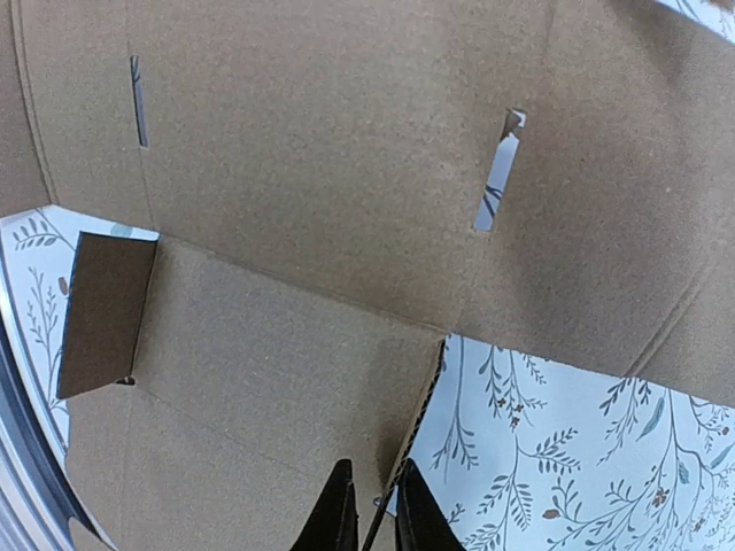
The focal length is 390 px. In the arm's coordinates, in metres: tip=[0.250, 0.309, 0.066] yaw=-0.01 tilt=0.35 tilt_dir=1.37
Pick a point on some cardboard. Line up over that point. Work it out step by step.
Cardboard: at (323, 132)
Going straight down, the gripper lands at: (367, 428)
Error right in the image ≈ -0.010 m
Error up in the image ≈ 0.089 m
Image right, in the arm's axes = (cos(yaw), sin(yaw)) = (cos(-0.01), sin(-0.01)) = (1.000, -0.010)
Image up, in the arm's axes = (-sin(yaw), cos(yaw)) = (0.010, 1.000)
Move = error right · image right + error up · image up = -0.010 · (1.000, -0.010) + 0.089 · (0.010, 1.000) = (-0.009, 0.089) m
New position = tip + move = (0.250, 0.309) + (-0.009, 0.089) = (0.241, 0.398) m
Length of the move = √((-0.009)² + 0.089²) = 0.089 m
Already lined up (within 0.02 m)? 0.089 ≥ 0.02, so no
